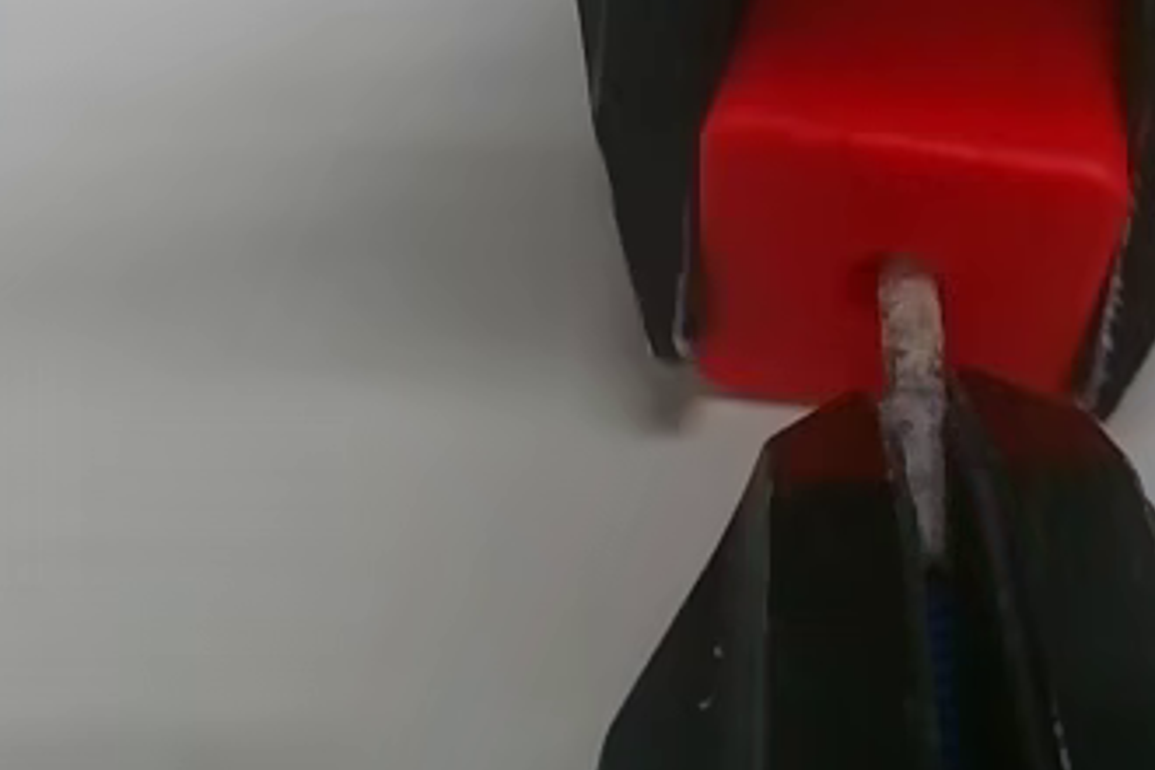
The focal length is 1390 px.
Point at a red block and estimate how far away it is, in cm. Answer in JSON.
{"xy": [918, 106], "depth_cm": 9.7}
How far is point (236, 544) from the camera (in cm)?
10.4
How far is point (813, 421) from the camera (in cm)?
9.3
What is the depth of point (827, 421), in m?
0.092
